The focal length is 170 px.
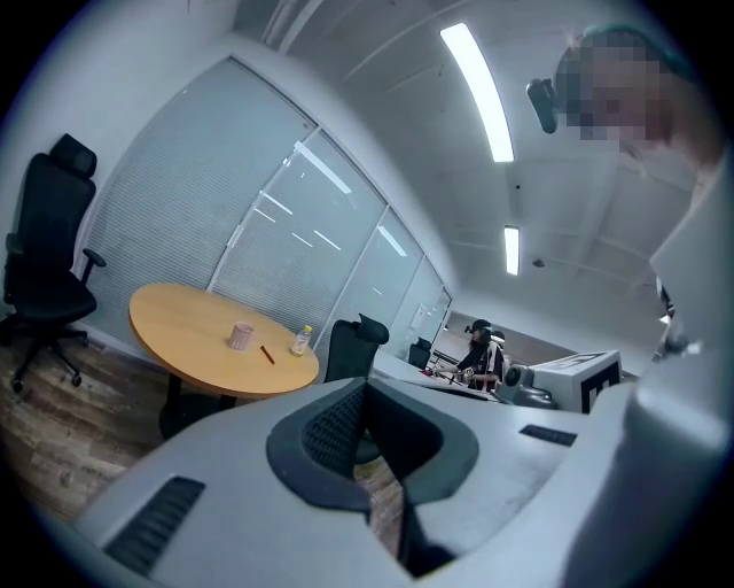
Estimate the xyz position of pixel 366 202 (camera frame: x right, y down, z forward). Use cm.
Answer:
(0.6, -98.4, 171.0)

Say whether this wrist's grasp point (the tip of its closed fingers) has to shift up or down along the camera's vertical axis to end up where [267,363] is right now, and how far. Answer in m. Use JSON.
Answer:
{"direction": "down", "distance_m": 0.233}

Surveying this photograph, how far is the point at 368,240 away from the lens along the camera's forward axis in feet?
6.130

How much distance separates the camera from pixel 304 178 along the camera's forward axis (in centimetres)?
124.7

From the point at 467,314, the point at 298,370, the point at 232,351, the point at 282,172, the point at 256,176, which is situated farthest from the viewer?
the point at 467,314

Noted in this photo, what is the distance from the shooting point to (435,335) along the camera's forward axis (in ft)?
12.838

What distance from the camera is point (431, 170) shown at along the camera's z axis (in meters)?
2.245

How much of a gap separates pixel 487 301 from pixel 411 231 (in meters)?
2.855

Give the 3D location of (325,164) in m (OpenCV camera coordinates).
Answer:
(-0.364, -1.169, 1.316)

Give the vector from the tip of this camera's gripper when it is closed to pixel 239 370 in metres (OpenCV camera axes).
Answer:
(-0.442, 0.204, 0.379)

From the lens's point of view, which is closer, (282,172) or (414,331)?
(282,172)

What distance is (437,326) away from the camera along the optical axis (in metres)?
3.836

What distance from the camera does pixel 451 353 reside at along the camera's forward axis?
4381mm

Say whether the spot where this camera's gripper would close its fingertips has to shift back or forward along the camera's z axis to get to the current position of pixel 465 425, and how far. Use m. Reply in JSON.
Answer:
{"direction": "back", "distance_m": 0.059}

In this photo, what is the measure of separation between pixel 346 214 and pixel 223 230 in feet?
3.570

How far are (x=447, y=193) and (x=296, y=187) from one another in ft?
8.167

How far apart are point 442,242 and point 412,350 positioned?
1986 millimetres

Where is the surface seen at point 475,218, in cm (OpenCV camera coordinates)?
(196.1, -137.2, 265.6)

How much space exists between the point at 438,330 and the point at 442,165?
339.2 cm

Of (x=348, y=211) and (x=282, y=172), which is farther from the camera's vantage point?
(x=348, y=211)

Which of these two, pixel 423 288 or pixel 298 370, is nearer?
pixel 298 370

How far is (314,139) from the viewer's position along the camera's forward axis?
3.851ft

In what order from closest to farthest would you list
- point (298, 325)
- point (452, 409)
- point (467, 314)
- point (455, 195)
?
point (452, 409) → point (298, 325) → point (455, 195) → point (467, 314)

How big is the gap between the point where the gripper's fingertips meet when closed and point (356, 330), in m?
1.115

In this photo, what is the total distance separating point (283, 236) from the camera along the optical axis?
4.233 ft

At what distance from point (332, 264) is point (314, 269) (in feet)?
0.611

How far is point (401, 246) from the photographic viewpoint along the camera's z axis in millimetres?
2254
